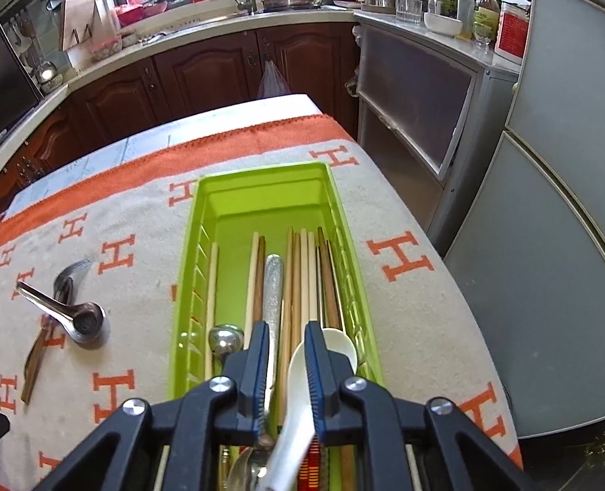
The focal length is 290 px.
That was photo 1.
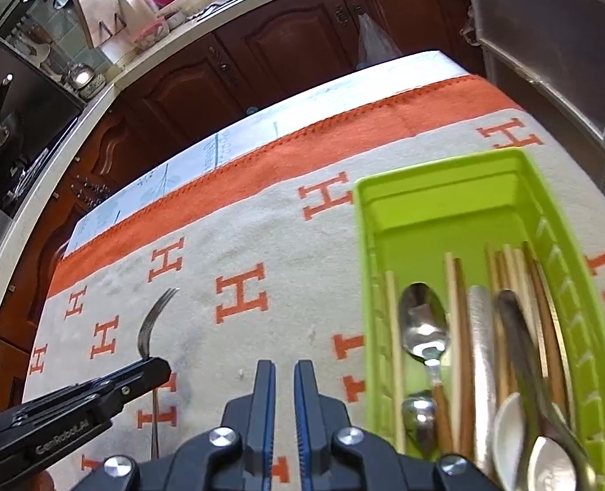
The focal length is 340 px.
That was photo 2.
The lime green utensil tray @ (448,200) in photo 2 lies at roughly 212 millimeters from the camera.
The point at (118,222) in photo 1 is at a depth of 281 millimeters.
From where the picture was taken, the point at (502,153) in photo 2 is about 182 millimeters away.
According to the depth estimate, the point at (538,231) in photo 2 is 172 millimeters from the camera.
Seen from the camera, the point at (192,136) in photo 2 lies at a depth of 1047 millimeters.
